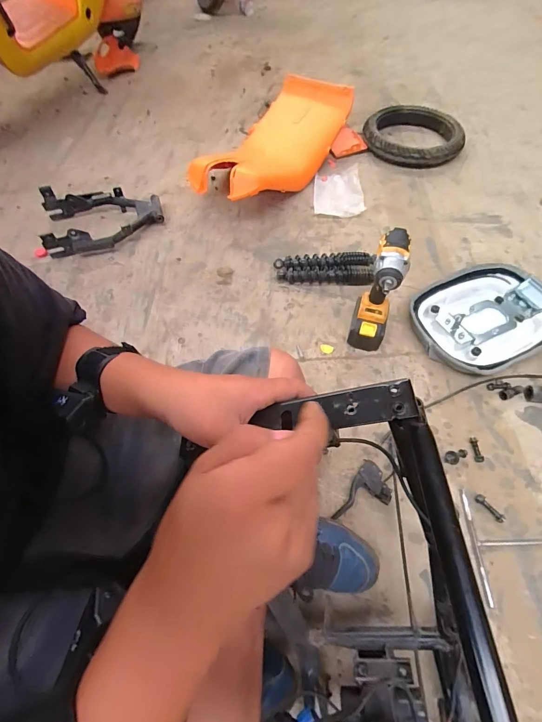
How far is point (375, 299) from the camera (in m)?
0.719
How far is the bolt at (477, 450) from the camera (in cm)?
72.2
